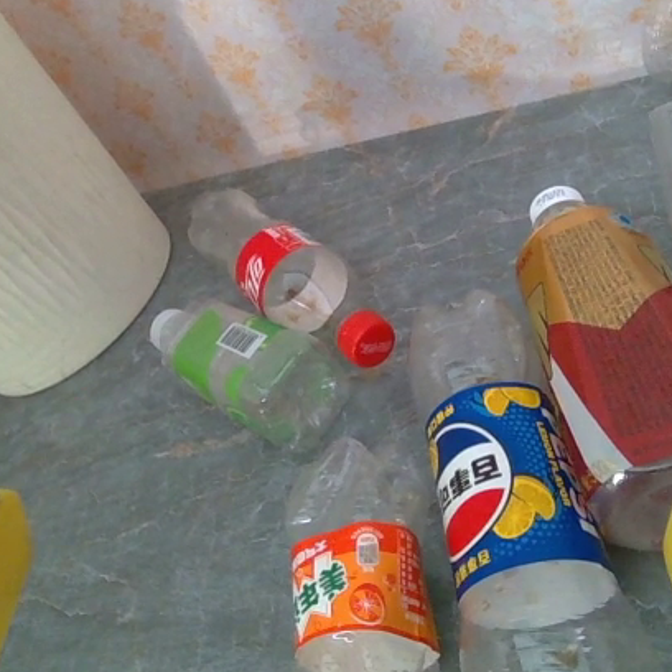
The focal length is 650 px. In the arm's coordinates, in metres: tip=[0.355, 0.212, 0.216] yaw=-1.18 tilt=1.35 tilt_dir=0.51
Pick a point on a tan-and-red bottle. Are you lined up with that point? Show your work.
Tan-and-red bottle: pixel (626, 364)
Going straight down, the gripper lands: below the picture
Error right in the picture ≈ 0.049 m
Error up in the picture ≈ 0.112 m
Picture right, in the arm's axes = (cos(yaw), sin(yaw)) = (cos(-1.18), sin(-1.18)) = (0.381, -0.925)
Picture up, in the arm's axes = (-sin(yaw), cos(yaw)) = (0.925, 0.381)
Move = error right × picture right + error up × picture up = 0.049 × (0.381, -0.925) + 0.112 × (0.925, 0.381) = (0.122, -0.003) m
Target = tip + move = (0.355, 0.212) + (0.122, -0.003) = (0.477, 0.209) m
Length of the move = √(0.122² + (-0.003)²) = 0.122 m
Lined up (within 0.02 m)? 0.122 ≥ 0.02, so no
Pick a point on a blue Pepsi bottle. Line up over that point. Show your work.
Blue Pepsi bottle: pixel (503, 488)
Going straight down, the gripper lands: below the picture
Error right in the picture ≈ -0.007 m
Error up in the picture ≈ 0.080 m
Picture right, in the arm's axes = (cos(yaw), sin(yaw)) = (cos(-1.18), sin(-1.18)) = (0.381, -0.925)
Picture up, in the arm's axes = (-sin(yaw), cos(yaw)) = (0.925, 0.381)
Move = error right × picture right + error up × picture up = -0.007 × (0.381, -0.925) + 0.080 × (0.925, 0.381) = (0.071, 0.037) m
Target = tip + move = (0.355, 0.212) + (0.071, 0.037) = (0.426, 0.249) m
Length of the move = √(0.071² + 0.037²) = 0.080 m
Lined up to begin with (within 0.02 m)? 0.080 ≥ 0.02, so no
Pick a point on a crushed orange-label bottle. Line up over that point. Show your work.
Crushed orange-label bottle: pixel (363, 595)
Going straight down, the gripper lands: below the picture
Error right in the picture ≈ -0.067 m
Error up in the picture ≈ 0.055 m
Picture right, in the arm's axes = (cos(yaw), sin(yaw)) = (cos(-1.18), sin(-1.18)) = (0.381, -0.925)
Picture up, in the arm's axes = (-sin(yaw), cos(yaw)) = (0.925, 0.381)
Move = error right × picture right + error up × picture up = -0.067 × (0.381, -0.925) + 0.055 × (0.925, 0.381) = (0.025, 0.083) m
Target = tip + move = (0.355, 0.212) + (0.025, 0.083) = (0.380, 0.295) m
Length of the move = √(0.025² + 0.083²) = 0.087 m
Lined up to begin with (within 0.02 m)? 0.087 ≥ 0.02, so no
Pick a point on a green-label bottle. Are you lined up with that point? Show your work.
Green-label bottle: pixel (247, 364)
Going straight down, the gripper lands: below the picture
Error right in the picture ≈ -0.131 m
Error up in the picture ≈ 0.189 m
Picture right, in the arm's axes = (cos(yaw), sin(yaw)) = (cos(-1.18), sin(-1.18)) = (0.381, -0.925)
Picture up, in the arm's axes = (-sin(yaw), cos(yaw)) = (0.925, 0.381)
Move = error right × picture right + error up × picture up = -0.131 × (0.381, -0.925) + 0.189 × (0.925, 0.381) = (0.125, 0.193) m
Target = tip + move = (0.355, 0.212) + (0.125, 0.193) = (0.480, 0.405) m
Length of the move = √(0.125² + 0.193²) = 0.230 m
Lined up (within 0.02 m)? 0.230 ≥ 0.02, so no
